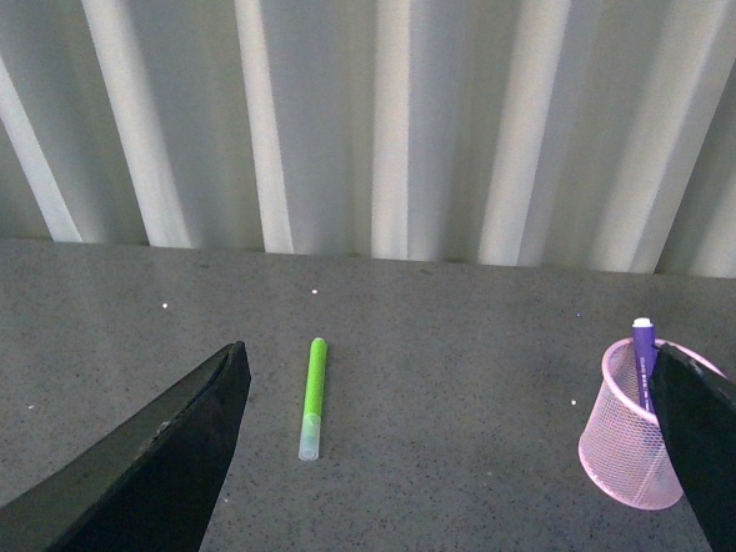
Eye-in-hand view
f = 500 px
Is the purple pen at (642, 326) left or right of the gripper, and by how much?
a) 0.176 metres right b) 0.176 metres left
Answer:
a
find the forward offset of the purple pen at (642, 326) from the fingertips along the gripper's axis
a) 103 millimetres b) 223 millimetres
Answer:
b
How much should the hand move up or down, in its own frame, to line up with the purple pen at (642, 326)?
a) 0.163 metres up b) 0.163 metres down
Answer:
b
